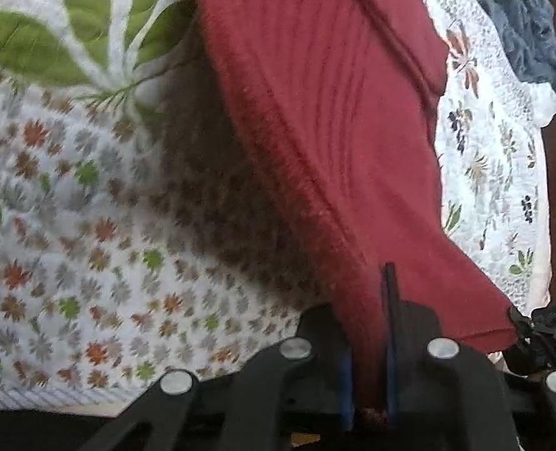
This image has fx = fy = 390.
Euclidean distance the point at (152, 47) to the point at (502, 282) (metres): 1.019
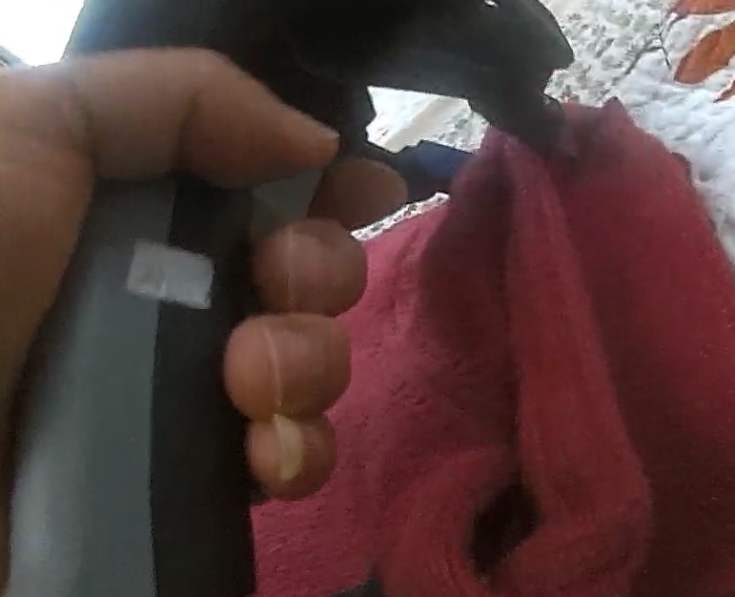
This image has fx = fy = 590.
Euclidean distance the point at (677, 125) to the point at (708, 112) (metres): 0.018
